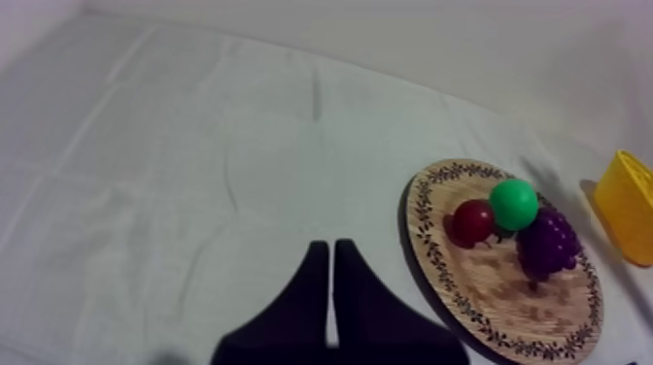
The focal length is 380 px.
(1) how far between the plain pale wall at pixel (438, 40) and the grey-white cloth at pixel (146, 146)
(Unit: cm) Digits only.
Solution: 50.9
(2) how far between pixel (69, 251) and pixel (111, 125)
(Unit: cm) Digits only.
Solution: 17.3
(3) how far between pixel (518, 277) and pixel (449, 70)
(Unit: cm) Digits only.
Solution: 42.6
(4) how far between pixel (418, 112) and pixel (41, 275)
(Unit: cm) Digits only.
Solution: 55.8
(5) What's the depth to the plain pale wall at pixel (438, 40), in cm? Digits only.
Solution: 61.3
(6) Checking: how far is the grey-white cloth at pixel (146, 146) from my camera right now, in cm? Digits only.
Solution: 38.5
